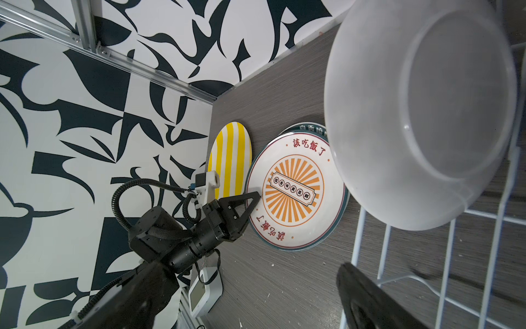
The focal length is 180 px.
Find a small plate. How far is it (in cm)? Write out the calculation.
Pixel: (296, 214)
Opposite edges: (272, 141), (315, 244)
Size in the image = sqrt((315 - 272)**2 + (244 - 141)**2) = 112 px
Real size ~ 20.1 cm
Distance = focal length * real size / size in the image = 180 * 20.1 / 112 = 32.3 cm
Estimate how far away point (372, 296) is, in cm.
6.4
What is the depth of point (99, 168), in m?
0.587
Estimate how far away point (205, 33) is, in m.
0.479
